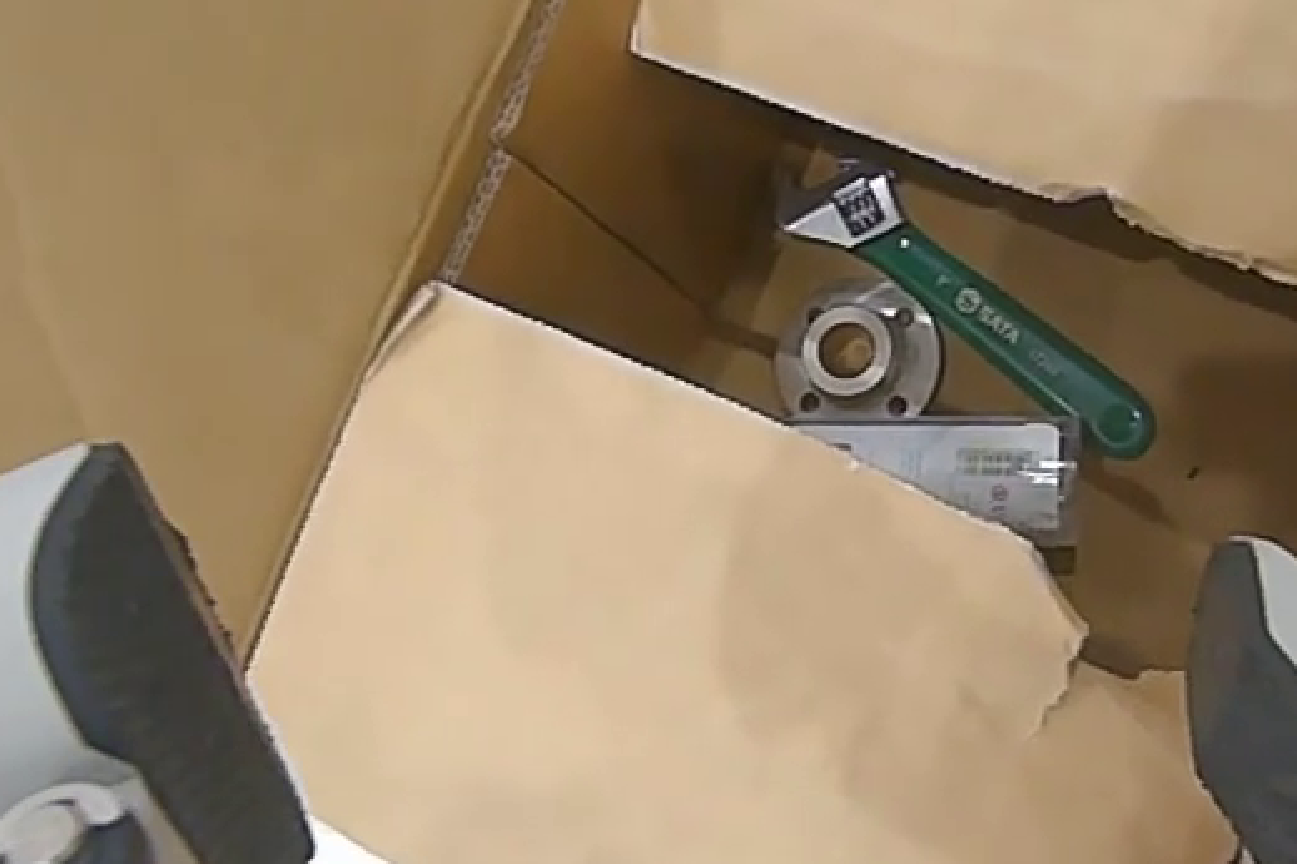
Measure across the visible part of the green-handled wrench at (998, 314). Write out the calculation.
Physical size: about 13.4 cm
Endpoints: (818, 190), (1156, 423)
Apparent size = sqrt((1156 - 818)^2 + (423 - 190)^2) = 411 px
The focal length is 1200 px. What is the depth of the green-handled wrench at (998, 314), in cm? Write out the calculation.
Distance = focal length * physical size / apparent size = 1200 * 13.4 / 411 = 39.1 cm
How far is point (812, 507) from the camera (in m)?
0.23
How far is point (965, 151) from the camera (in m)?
0.27
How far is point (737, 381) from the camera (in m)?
0.41
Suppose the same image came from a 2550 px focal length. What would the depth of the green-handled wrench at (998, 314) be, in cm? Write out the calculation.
Distance = focal length * physical size / apparent size = 2550 * 13.4 / 411 = 83.1 cm
